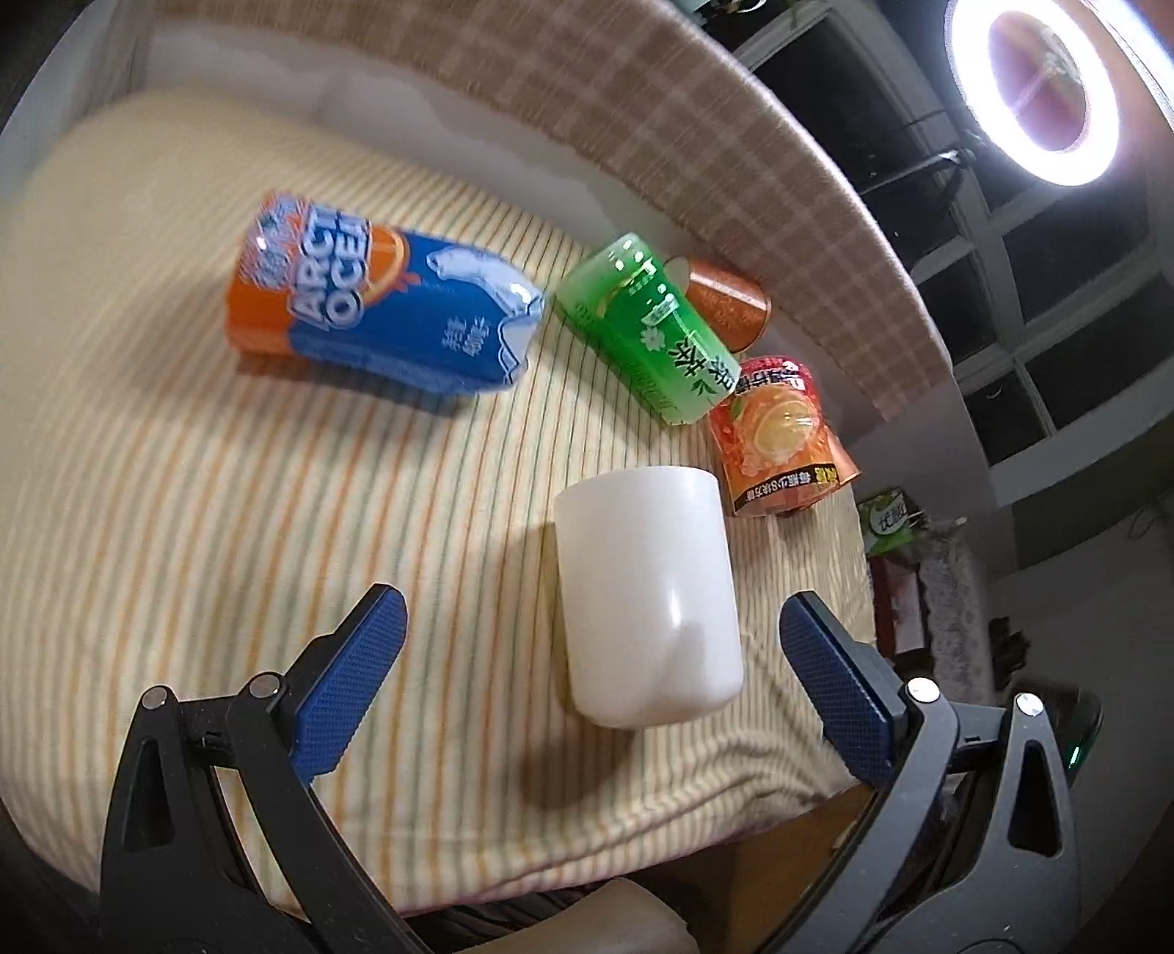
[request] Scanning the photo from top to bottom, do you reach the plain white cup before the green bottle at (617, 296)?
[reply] No
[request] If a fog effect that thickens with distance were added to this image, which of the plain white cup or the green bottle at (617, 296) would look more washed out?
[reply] The green bottle
